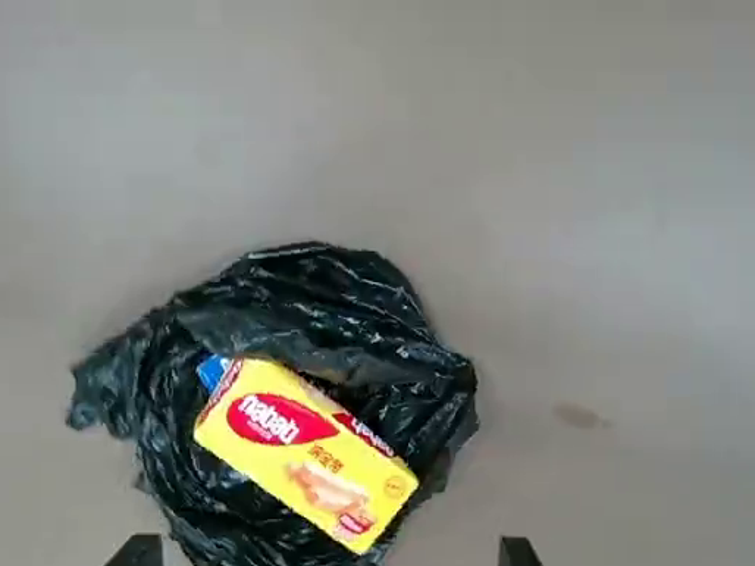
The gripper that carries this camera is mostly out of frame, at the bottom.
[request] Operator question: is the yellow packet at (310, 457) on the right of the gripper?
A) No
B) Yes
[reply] A
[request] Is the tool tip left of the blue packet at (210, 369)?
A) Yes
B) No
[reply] B
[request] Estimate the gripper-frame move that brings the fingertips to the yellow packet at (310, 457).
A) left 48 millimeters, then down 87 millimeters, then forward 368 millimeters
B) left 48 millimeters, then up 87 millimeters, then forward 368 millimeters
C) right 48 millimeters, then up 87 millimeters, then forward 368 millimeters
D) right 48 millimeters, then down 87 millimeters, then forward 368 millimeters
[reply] A
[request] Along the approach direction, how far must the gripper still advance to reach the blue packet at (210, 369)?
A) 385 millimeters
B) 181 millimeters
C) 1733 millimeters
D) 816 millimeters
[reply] A
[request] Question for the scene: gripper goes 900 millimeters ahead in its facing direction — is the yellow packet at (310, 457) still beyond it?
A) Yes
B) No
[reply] B
